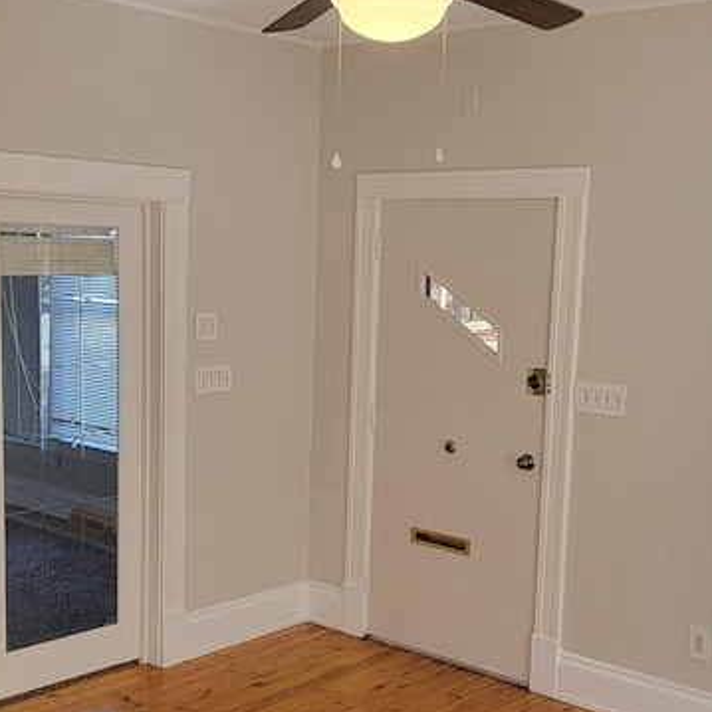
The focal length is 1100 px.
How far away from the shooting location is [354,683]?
4.58 metres

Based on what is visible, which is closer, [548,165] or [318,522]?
[548,165]

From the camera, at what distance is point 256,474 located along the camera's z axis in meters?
5.06

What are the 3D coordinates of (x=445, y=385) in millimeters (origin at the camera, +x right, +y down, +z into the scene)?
(389, 132, 4776)

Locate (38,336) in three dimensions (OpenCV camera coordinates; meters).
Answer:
(-1.25, -0.08, 4.31)

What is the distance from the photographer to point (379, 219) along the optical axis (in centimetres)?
497

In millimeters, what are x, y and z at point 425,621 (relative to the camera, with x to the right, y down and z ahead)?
(314, 1203, 4906)

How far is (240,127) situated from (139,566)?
6.42 ft

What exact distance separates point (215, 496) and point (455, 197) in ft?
5.52

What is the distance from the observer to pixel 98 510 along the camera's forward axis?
15.0 ft

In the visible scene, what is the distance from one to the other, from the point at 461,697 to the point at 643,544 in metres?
1.00

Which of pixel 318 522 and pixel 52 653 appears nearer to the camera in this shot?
pixel 52 653

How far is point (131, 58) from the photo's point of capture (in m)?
4.38

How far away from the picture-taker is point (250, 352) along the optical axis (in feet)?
16.3

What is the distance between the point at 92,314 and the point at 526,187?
1.83m

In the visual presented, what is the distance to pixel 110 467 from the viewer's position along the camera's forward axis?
4.57 metres

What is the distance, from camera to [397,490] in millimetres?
4970

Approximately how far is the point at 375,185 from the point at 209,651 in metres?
2.22

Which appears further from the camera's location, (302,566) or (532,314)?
(302,566)

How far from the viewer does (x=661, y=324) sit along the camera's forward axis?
410 cm

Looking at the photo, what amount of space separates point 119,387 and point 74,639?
1064 millimetres
